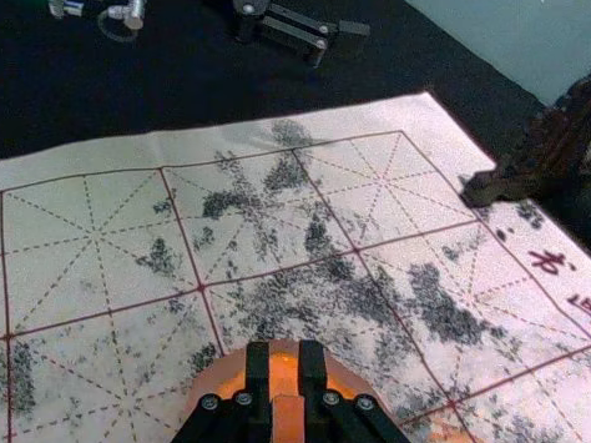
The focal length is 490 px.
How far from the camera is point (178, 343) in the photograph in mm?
245

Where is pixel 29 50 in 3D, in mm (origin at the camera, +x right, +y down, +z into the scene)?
(-224, -144, 390)

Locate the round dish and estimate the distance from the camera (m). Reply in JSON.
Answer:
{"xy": [227, 376], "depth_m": 0.223}

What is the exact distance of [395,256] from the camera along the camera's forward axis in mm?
307

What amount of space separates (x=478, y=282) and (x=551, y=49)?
0.850 feet

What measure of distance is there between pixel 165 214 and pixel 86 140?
89mm

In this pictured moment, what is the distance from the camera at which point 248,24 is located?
25.3cm

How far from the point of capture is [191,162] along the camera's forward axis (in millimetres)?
333

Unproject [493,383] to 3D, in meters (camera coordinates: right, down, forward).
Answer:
(0.099, 0.082, 0.259)

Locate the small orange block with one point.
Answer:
[288, 423]

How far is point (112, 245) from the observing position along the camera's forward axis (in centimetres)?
27.6

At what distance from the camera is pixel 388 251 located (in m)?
0.308

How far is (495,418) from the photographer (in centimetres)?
24.6

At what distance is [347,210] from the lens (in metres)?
0.327

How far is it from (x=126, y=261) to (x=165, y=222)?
3.5cm

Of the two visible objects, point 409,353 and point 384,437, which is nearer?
point 384,437

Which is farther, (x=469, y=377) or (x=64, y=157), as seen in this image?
(x=64, y=157)

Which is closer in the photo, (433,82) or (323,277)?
(323,277)

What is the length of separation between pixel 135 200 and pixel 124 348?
100 millimetres
